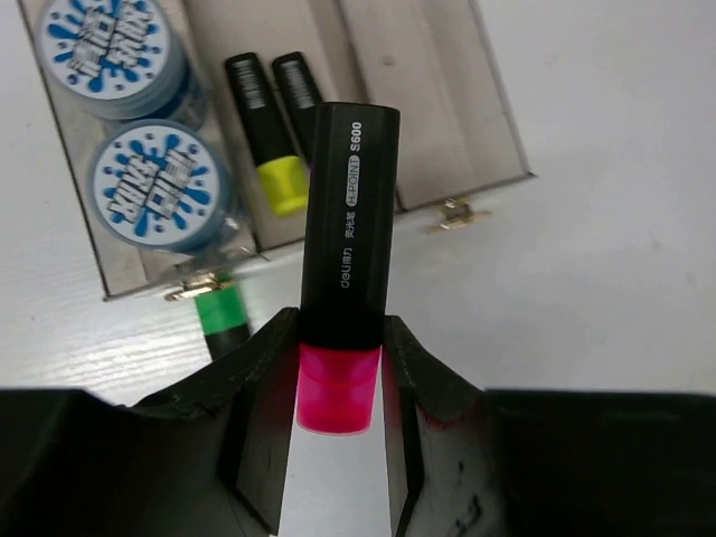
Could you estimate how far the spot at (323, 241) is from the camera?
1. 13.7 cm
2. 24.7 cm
1
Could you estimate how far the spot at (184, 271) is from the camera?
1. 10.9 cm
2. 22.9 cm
2
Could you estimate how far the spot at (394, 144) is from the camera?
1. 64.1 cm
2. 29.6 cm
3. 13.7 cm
3
